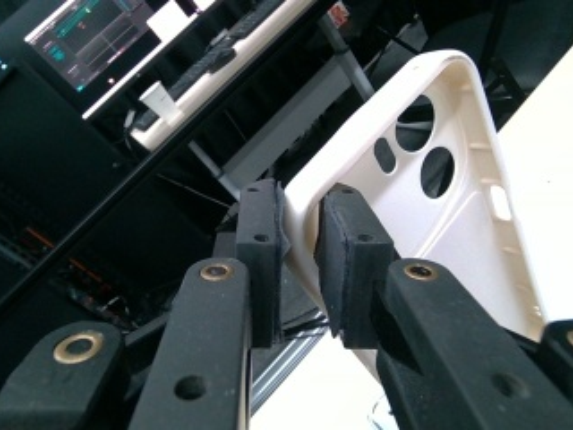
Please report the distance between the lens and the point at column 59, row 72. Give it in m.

roughly 1.23 metres

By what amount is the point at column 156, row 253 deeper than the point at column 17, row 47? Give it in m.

roughly 0.49 metres

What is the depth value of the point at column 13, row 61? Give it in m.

roughly 1.14 metres

